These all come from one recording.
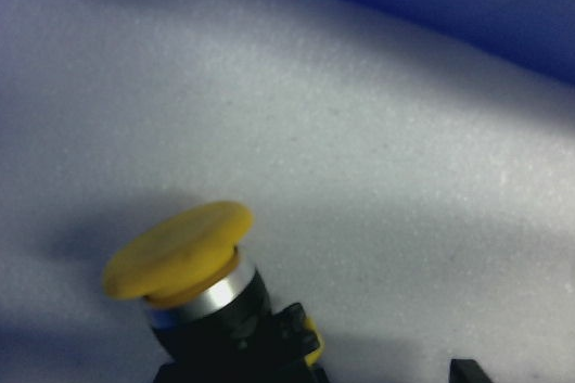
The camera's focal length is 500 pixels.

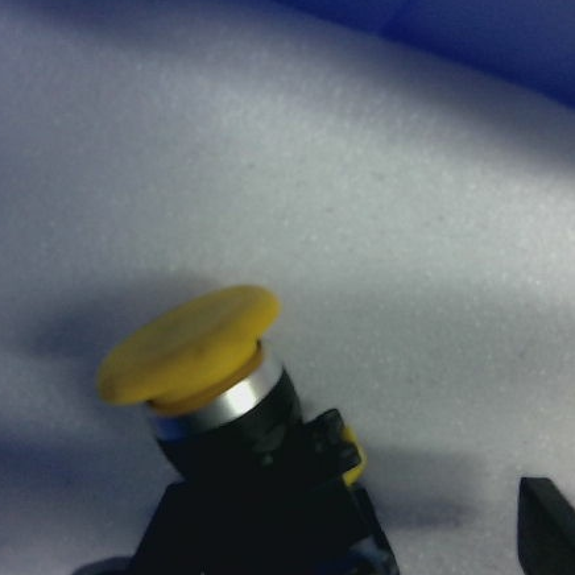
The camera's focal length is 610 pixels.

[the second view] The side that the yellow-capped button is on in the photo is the left.
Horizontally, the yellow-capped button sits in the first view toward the left.
